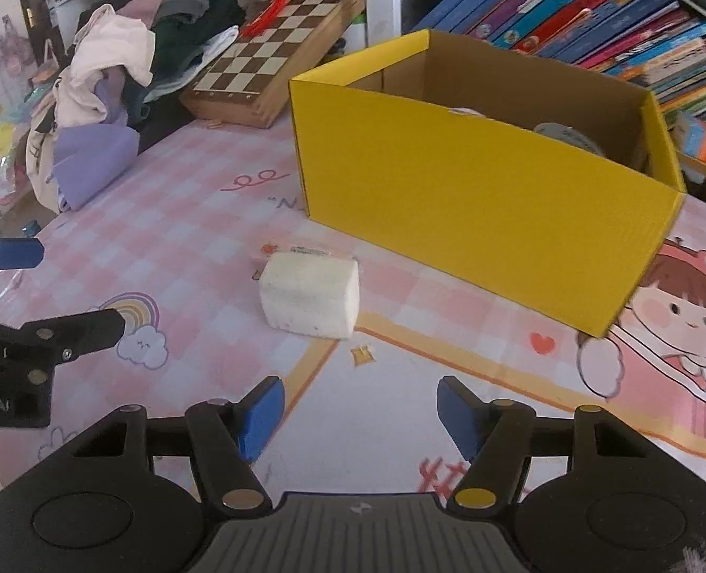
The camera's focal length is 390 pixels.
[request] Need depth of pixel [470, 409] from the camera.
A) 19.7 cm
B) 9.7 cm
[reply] B)
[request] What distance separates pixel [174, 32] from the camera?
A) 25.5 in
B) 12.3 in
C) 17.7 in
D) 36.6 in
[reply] C)
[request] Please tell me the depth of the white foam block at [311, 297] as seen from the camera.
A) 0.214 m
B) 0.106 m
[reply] A)
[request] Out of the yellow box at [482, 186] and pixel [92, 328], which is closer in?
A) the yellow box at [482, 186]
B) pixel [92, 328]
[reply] B)
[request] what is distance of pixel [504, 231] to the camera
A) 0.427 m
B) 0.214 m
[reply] B)
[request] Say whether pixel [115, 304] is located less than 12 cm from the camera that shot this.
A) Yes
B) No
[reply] B)
